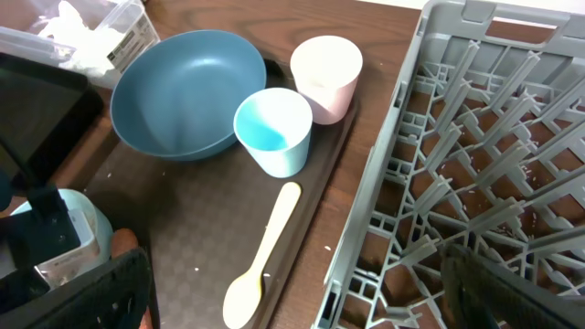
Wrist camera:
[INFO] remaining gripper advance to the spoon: 14.3 centimeters.
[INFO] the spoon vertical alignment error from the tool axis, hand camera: Down: 16.7 centimeters.
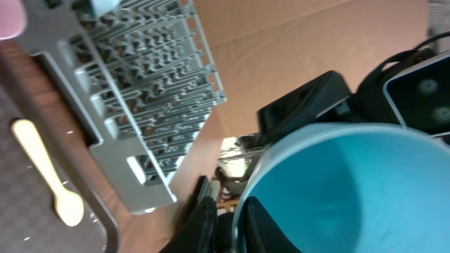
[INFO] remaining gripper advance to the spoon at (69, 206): 16.3 centimeters.
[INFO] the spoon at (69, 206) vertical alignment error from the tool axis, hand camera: Down: 16.8 centimeters.
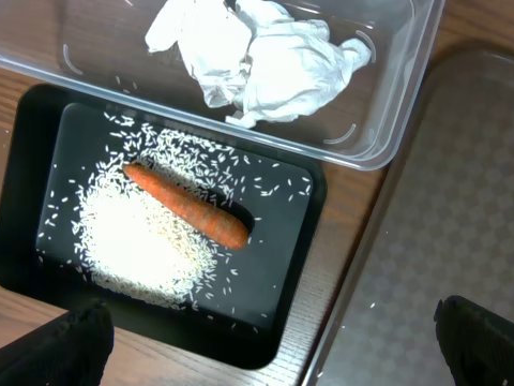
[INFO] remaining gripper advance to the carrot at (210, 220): 18.9 centimeters.
